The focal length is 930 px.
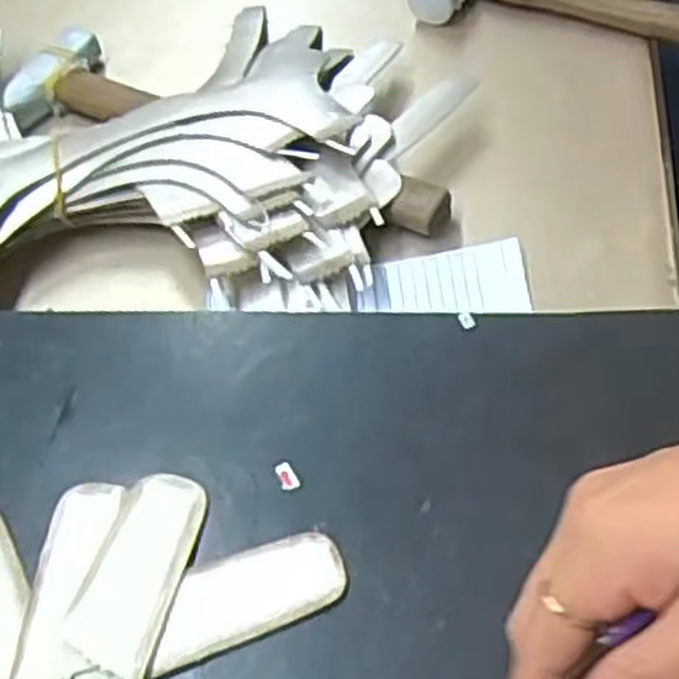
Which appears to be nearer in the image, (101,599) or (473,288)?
(101,599)

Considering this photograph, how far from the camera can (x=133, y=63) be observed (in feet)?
1.76

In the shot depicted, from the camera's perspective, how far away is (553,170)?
0.46 metres

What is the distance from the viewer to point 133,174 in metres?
0.44

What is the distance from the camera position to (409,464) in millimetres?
352

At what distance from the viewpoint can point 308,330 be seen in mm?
392

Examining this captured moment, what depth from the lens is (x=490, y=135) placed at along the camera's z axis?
0.47 m

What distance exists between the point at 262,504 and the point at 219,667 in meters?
0.06

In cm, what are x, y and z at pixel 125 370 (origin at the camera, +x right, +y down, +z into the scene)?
(-8.6, 1.2, 38.6)

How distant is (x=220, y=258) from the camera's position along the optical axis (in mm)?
416

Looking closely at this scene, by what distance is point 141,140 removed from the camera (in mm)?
444

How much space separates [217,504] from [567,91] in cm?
28.9

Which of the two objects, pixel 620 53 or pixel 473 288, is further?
pixel 620 53

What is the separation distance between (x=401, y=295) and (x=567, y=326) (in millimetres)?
81

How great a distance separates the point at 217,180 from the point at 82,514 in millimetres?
158

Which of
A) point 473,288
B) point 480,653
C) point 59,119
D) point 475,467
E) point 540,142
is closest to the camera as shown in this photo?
point 480,653

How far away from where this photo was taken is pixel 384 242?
431 millimetres

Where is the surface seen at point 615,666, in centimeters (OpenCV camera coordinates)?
(7.3, 8.6, 24.5)

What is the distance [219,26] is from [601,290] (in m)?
0.29

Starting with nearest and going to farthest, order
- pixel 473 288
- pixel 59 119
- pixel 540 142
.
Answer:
pixel 473 288, pixel 540 142, pixel 59 119

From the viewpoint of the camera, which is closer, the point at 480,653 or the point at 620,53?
the point at 480,653

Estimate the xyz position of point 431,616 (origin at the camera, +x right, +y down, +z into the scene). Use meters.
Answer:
(0.032, 0.094, 0.320)

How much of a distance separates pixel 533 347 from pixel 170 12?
32.5 cm
